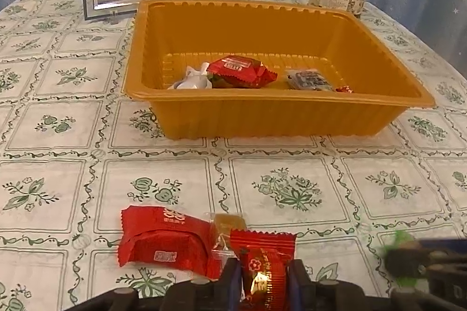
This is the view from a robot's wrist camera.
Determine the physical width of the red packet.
around 3.4 centimetres
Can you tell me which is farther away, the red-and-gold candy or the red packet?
the red packet
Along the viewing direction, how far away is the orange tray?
around 27.8 centimetres
